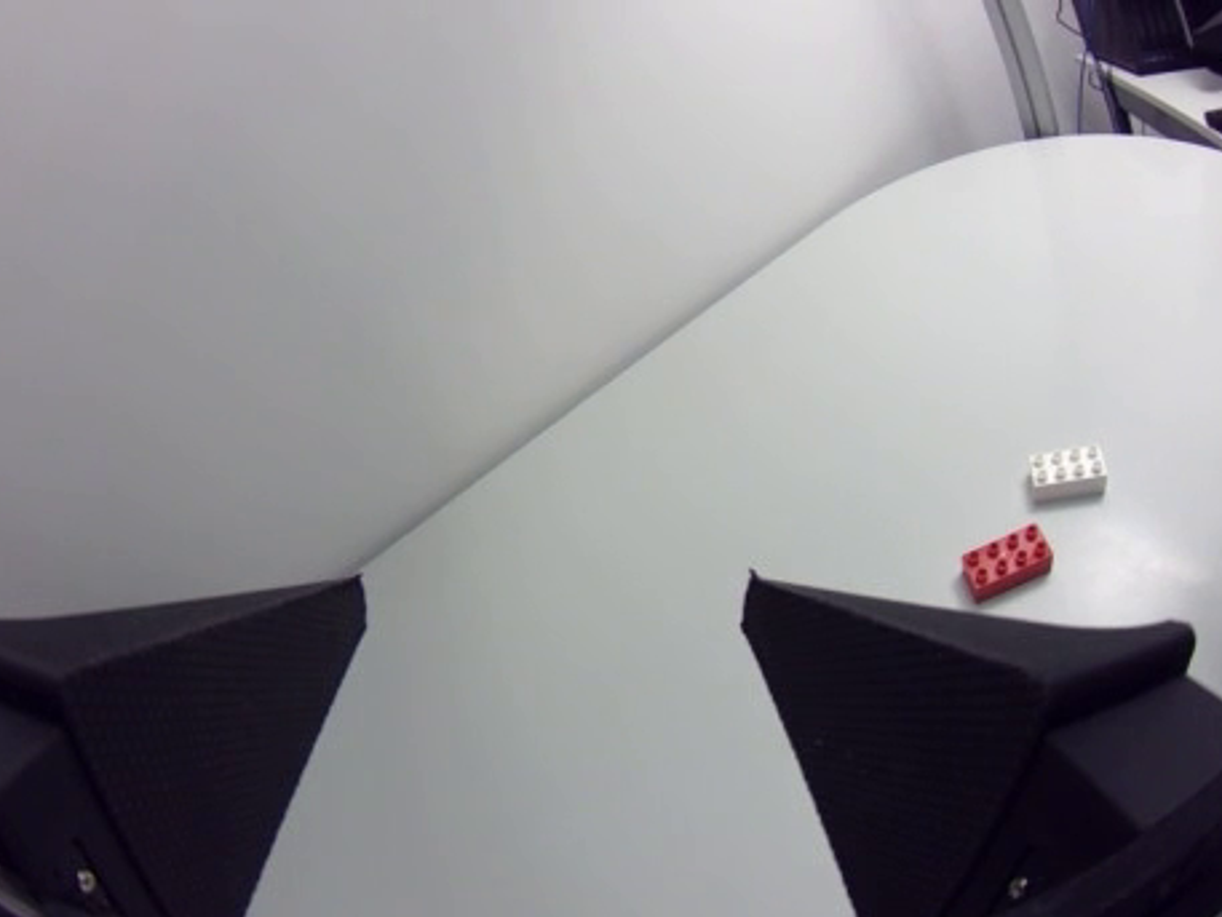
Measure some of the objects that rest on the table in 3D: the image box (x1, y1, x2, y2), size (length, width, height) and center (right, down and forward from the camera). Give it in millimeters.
red toy brick: [963, 524, 1054, 602], [65, 29, 24], [273, 76, 348] mm

